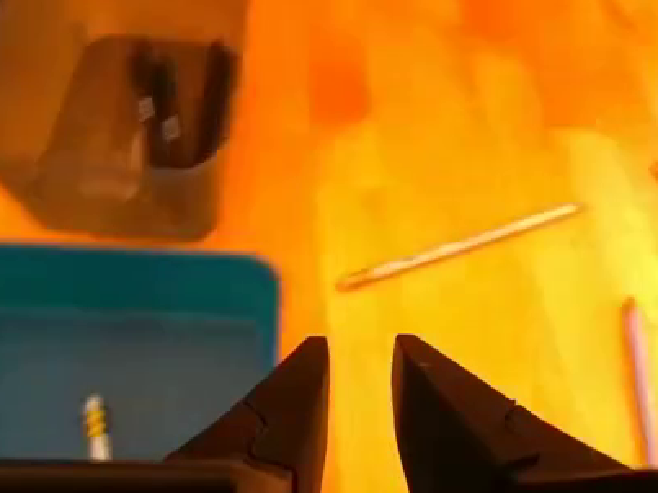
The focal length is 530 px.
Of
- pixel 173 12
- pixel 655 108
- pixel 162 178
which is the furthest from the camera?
pixel 655 108

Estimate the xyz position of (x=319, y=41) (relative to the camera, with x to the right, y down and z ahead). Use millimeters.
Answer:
(-8, -165, 433)

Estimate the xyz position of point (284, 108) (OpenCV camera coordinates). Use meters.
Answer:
(-0.033, -0.101, 0.393)

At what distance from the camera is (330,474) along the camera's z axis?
0.884 ft

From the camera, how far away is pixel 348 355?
0.303m

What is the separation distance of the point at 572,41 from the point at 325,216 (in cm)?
29.4

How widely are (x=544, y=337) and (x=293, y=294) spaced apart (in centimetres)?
15.6

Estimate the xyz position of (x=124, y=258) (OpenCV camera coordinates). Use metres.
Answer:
(-0.100, 0.006, 0.254)

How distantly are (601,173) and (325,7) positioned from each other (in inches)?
10.24

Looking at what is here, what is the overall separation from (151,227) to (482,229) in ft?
0.702

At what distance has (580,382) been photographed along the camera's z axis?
313mm

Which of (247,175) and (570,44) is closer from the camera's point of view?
(247,175)

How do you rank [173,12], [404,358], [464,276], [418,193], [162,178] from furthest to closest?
[173,12] > [418,193] > [464,276] > [162,178] > [404,358]

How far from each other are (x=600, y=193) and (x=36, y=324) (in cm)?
38.2

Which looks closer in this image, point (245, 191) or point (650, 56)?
point (245, 191)

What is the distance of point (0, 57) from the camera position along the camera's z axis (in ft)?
0.943

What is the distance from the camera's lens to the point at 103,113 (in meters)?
0.366

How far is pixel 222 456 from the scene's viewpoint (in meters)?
0.057

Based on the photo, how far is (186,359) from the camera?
0.290 meters

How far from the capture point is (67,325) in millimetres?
290

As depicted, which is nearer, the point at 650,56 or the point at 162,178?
the point at 162,178

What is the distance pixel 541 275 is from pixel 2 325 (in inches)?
12.84

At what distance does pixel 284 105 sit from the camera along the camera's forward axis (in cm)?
39.4
